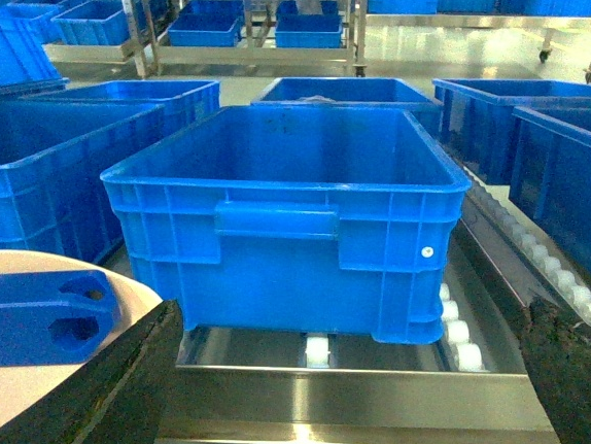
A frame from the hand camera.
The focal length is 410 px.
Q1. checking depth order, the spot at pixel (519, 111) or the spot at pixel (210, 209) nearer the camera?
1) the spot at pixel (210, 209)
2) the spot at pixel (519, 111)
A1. 1)

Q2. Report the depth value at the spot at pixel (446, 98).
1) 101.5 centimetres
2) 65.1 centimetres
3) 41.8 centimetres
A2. 1)

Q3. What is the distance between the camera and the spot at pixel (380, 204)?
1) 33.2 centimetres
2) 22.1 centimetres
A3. 1)

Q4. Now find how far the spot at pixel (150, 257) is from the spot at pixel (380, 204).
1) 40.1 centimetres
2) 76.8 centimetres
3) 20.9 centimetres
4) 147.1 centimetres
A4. 3)

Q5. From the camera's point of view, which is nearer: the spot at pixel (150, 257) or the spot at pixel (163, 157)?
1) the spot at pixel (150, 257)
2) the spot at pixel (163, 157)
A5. 1)

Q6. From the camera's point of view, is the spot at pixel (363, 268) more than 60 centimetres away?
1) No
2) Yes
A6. 1)

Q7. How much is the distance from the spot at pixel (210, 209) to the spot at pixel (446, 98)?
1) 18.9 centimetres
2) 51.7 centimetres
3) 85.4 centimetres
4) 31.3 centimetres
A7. 3)

